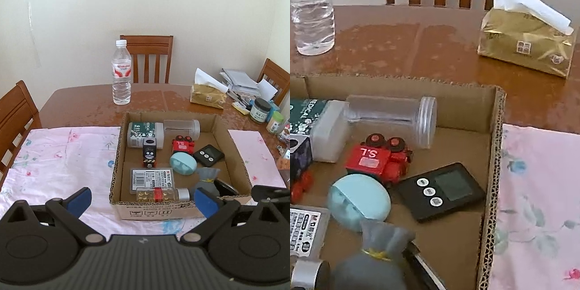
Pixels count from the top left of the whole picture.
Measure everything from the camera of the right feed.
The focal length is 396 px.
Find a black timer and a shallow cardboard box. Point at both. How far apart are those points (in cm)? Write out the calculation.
Black timer: at (443, 190), depth ≈ 35.4 cm
Shallow cardboard box: at (491, 178), depth ≈ 31.4 cm
Gap in the image plane ≈ 3.9 cm
Depth gap = 35.4 − 31.4 = 4.0 cm
Distance = √(gap in the image plane² + depth gap²) = √(3.9² + 4.0²) = 5.6 cm
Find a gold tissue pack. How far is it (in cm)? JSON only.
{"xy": [528, 43], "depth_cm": 49.2}
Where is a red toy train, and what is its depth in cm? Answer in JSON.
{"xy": [377, 157], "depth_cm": 35.7}
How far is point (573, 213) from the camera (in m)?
0.376
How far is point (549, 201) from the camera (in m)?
0.383
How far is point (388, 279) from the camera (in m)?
0.278
